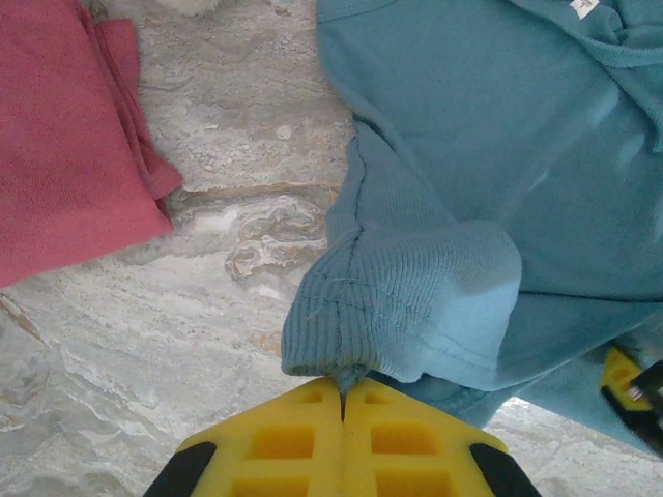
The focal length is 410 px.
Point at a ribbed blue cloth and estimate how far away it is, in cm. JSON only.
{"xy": [530, 192], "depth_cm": 26.7}
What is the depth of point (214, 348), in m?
0.31
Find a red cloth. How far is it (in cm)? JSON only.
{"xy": [86, 181], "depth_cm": 25.2}
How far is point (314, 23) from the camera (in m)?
0.28
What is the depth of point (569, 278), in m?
0.26
